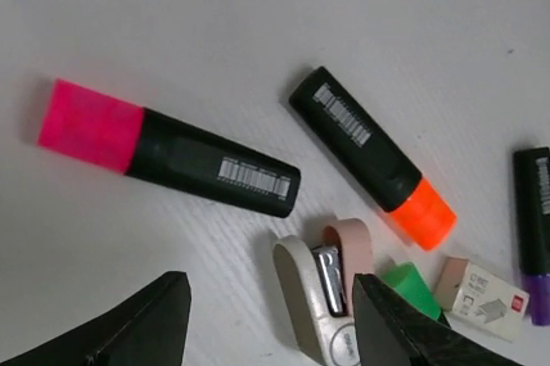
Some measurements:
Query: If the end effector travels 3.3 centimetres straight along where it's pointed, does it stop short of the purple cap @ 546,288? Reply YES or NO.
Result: YES
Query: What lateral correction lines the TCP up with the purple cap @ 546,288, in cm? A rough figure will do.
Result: My estimate is 16 centimetres right.
